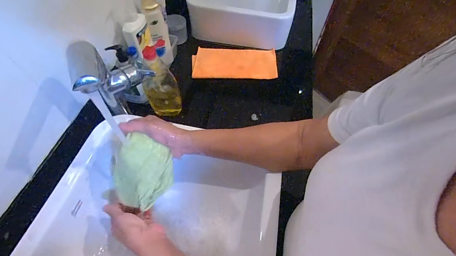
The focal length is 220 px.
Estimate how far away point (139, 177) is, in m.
0.349
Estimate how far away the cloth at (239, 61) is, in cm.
79.8
